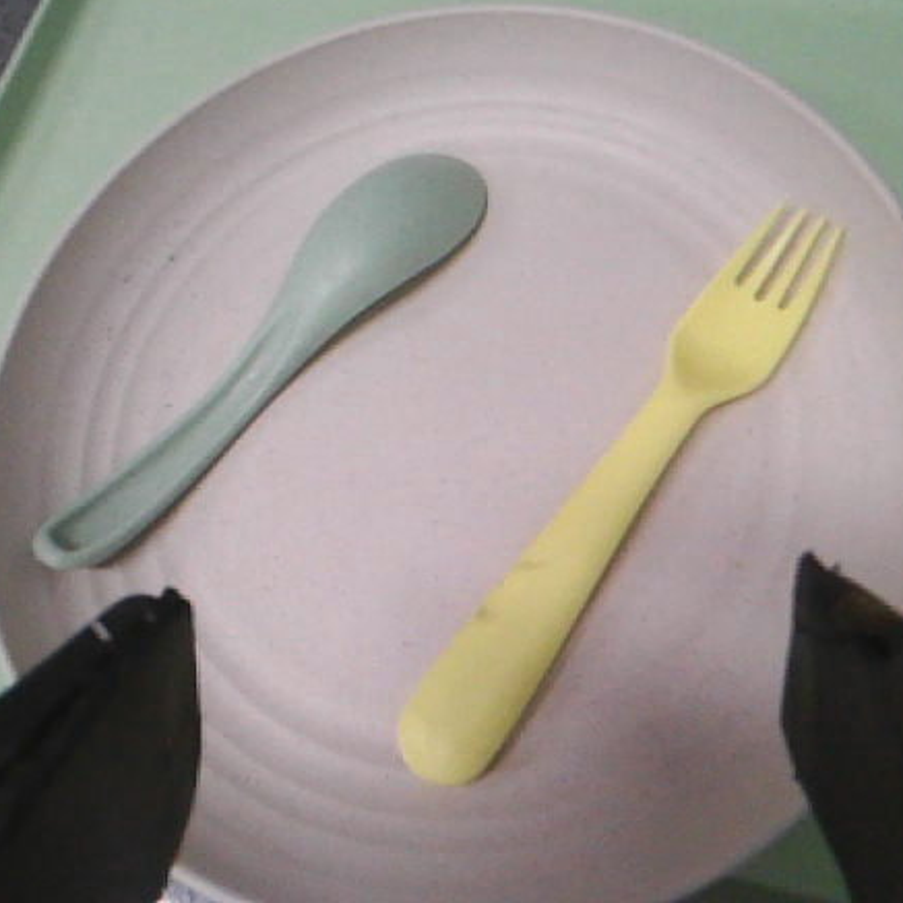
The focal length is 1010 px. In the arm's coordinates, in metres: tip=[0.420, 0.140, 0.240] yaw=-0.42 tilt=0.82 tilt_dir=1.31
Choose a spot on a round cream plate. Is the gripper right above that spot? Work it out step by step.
Round cream plate: at (430, 447)
Spot straight below the gripper: (582, 762)
Error right in the image ≈ -0.033 m
Error up in the image ≈ 0.075 m
Image right, in the arm's axes = (cos(yaw), sin(yaw)) = (cos(-0.42), sin(-0.42)) = (0.913, -0.408)
Image up, in the arm's axes = (-sin(yaw), cos(yaw)) = (0.408, 0.913)
Move = error right × image right + error up × image up = -0.033 × (0.913, -0.408) + 0.075 × (0.408, 0.913) = (0.000, 0.082) m
Goal = tip + move = (0.420, 0.140) + (0.000, 0.082) = (0.420, 0.222) m
Length of the move = √(0.000² + 0.082²) = 0.082 m
Lined up (within 0.02 m)? 0.082 ≥ 0.02, so no
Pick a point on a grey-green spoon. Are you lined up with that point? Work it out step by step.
Grey-green spoon: at (267, 346)
Spot straight below the gripper: (582, 762)
Error right in the image ≈ -0.075 m
Error up in the image ≈ 0.104 m
Image right, in the arm's axes = (cos(yaw), sin(yaw)) = (cos(-0.42), sin(-0.42)) = (0.913, -0.408)
Image up, in the arm's axes = (-sin(yaw), cos(yaw)) = (0.408, 0.913)
Move = error right × image right + error up × image up = -0.075 × (0.913, -0.408) + 0.104 × (0.408, 0.913) = (-0.026, 0.126) m
Goal = tip + move = (0.420, 0.140) + (-0.026, 0.126) = (0.394, 0.266) m
Length of the move = √((-0.026)² + 0.126²) = 0.129 m
Lined up (within 0.02 m)? 0.129 ≥ 0.02, so no
